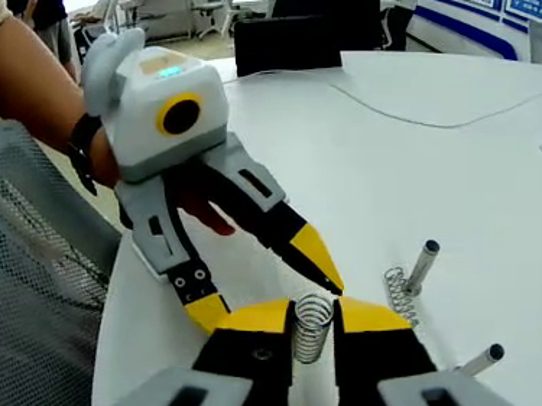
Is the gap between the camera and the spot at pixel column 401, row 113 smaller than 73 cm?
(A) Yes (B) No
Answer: A
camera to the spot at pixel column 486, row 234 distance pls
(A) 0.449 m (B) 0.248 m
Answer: B
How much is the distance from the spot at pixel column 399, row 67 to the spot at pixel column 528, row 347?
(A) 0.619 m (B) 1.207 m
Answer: A
